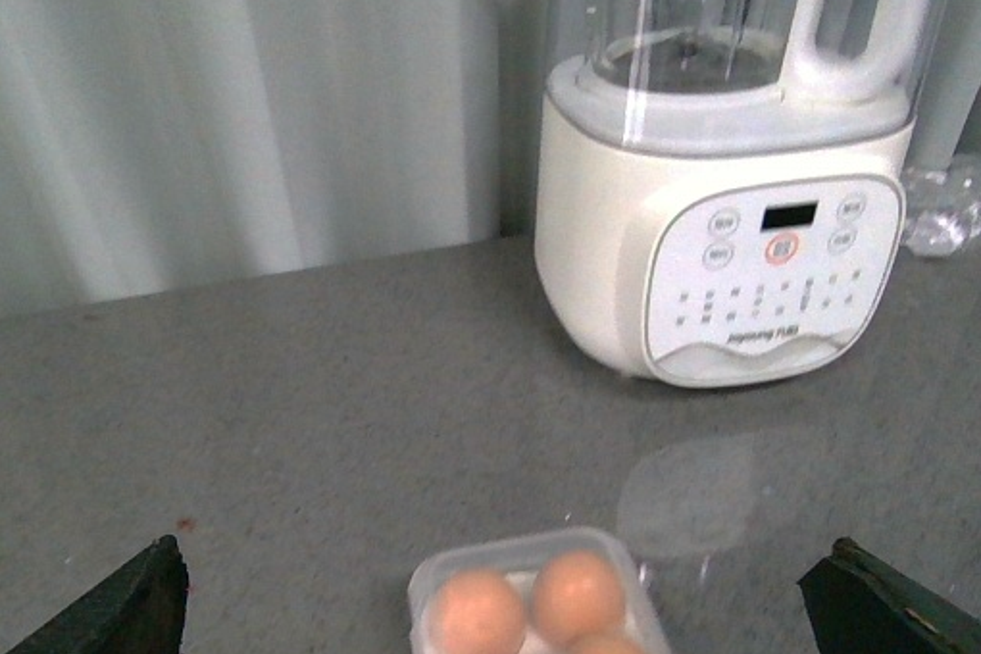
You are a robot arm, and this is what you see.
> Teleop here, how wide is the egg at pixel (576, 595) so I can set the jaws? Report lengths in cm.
3.9 centimetres.
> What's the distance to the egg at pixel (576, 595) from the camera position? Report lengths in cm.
32.0 centimetres.
